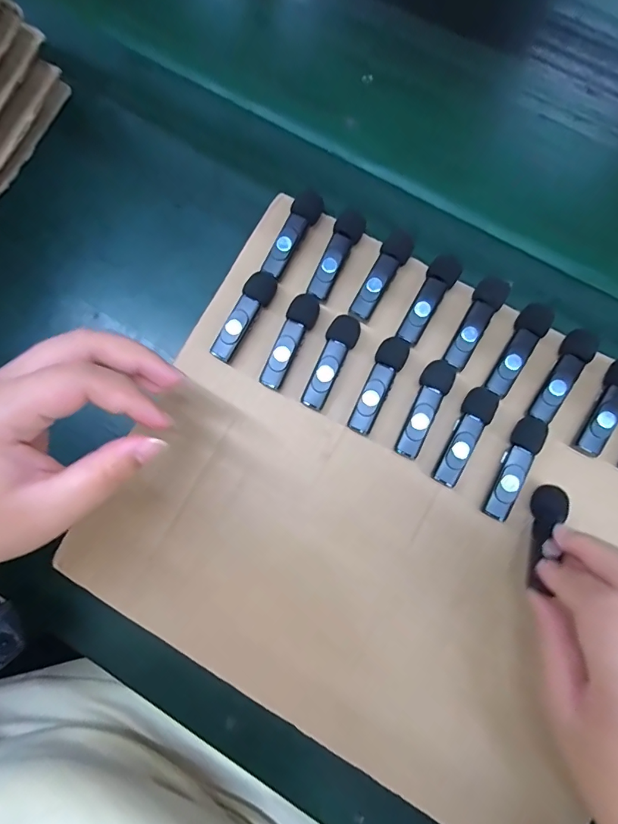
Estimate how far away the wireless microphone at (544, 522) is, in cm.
24.9
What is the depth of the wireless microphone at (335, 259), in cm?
29.3
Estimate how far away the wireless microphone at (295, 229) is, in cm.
29.5
